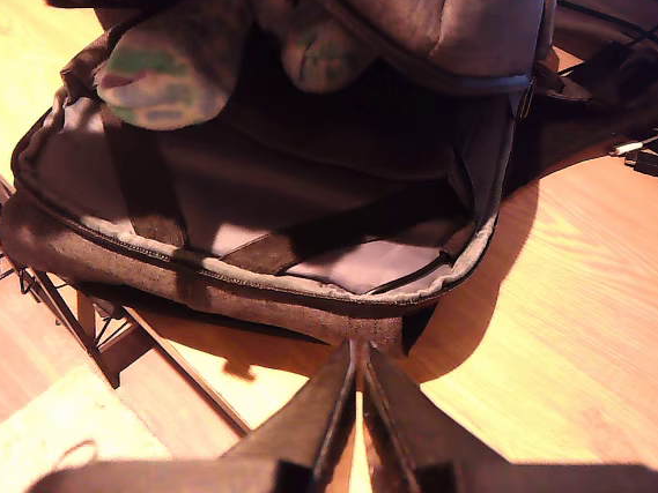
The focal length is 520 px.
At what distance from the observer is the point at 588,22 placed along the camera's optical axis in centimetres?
60.5

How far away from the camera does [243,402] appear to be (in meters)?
0.323

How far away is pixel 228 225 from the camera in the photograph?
0.915 ft

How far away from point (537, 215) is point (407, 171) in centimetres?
19.3

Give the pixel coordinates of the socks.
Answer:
[204, 46]

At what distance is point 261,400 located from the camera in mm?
324

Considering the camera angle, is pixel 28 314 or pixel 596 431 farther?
pixel 28 314

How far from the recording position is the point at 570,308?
37.5cm

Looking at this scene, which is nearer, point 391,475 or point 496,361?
point 391,475

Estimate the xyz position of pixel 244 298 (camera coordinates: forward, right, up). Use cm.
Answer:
(27.3, -4.4, -2.7)

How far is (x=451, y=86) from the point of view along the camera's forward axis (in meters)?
0.236

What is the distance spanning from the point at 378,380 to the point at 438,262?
0.182m

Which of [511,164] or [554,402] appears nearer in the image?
[554,402]

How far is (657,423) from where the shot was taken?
0.323 meters

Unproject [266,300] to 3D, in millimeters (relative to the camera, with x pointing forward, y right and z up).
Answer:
(272, -32, -28)

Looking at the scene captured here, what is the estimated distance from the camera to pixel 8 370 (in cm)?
109.3

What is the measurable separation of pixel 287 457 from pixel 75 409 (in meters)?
1.122

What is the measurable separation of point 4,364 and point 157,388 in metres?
0.319
